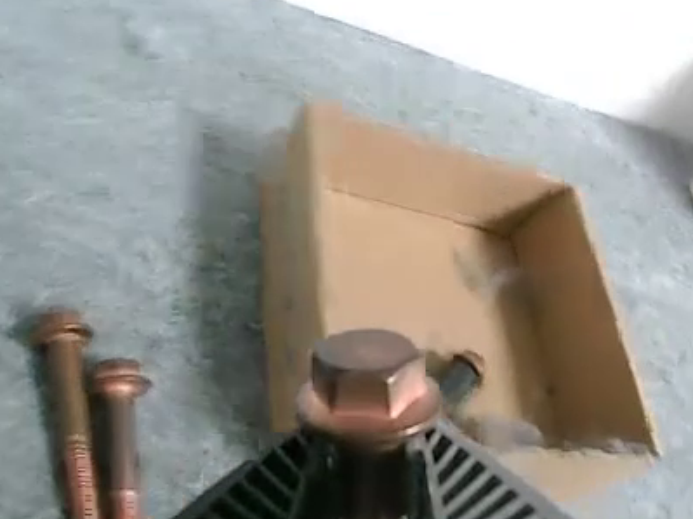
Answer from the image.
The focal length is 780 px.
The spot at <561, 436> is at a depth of 36.5 centimeters.
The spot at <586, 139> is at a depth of 57.8 centimeters.
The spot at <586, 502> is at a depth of 35.0 centimeters.
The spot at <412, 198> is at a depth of 40.8 centimeters.
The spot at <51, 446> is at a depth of 25.6 centimeters.
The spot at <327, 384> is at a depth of 11.1 centimeters.
